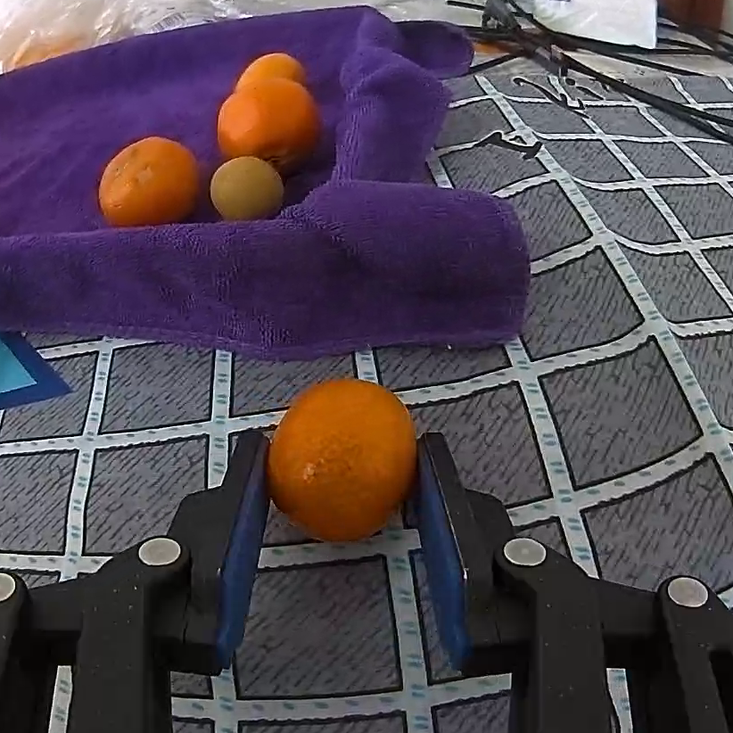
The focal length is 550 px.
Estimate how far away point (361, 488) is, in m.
0.10
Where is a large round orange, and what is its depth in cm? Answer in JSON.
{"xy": [342, 458], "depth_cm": 10.2}
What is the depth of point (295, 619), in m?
0.11
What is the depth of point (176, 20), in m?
0.32
